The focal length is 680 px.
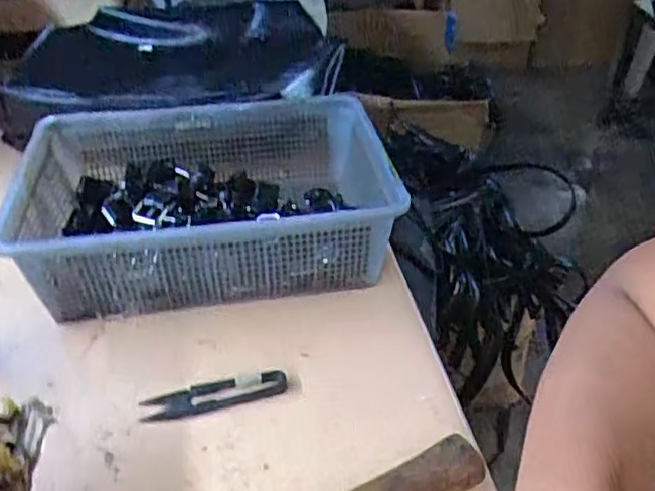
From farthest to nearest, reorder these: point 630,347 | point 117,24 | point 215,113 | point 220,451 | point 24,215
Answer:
point 117,24
point 215,113
point 24,215
point 220,451
point 630,347

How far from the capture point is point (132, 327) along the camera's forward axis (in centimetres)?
52.8

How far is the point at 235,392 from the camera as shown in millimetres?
469

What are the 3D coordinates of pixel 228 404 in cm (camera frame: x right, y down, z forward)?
(-6.7, 10.9, 46.3)

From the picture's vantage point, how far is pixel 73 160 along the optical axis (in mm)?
652

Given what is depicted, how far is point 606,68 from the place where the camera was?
2619 mm

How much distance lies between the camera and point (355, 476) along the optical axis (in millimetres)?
424

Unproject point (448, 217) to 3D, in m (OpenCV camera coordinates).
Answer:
(0.218, -0.050, 1.215)

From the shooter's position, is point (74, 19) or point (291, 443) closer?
point (291, 443)

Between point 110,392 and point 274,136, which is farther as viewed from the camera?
point 274,136

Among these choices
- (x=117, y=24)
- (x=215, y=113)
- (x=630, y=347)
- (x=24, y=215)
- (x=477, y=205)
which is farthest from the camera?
(x=477, y=205)

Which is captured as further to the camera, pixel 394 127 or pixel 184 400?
pixel 394 127

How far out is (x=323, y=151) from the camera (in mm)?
730

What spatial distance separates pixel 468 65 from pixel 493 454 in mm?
1534

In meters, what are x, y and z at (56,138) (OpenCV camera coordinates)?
(-0.253, -0.100, 0.642)

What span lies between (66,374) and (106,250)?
0.313 feet

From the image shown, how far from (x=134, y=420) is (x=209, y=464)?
0.07 meters

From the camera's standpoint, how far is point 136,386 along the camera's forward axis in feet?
1.57

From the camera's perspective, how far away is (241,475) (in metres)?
0.42

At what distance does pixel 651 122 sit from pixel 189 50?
6.056ft

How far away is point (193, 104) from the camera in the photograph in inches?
25.77

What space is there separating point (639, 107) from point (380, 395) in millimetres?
2190

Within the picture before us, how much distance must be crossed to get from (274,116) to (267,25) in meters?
0.39
